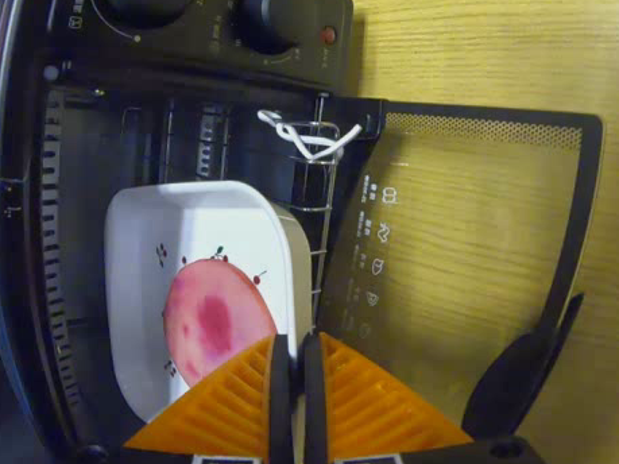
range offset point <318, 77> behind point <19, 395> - 0.06 m
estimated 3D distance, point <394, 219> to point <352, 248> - 0.04 m
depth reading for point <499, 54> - 0.19 m
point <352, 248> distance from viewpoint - 0.27 m
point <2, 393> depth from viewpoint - 0.52 m
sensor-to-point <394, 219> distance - 0.25 m
